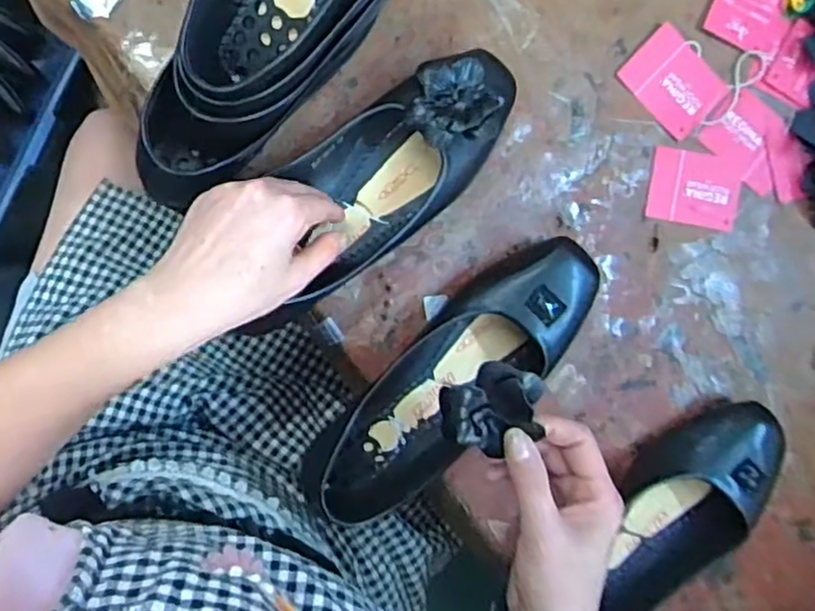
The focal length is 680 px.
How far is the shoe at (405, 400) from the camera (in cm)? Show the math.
Edge pixels: (312, 510), (587, 254)
True span across the view ~ 28.2 cm
Apparent span = sqrt((587 - 312)**2 + (510 - 254)**2) = 376 px
Distance from the camera = focal length * true span / apparent span = 680 * 28.2 / 376 = 51.0 cm
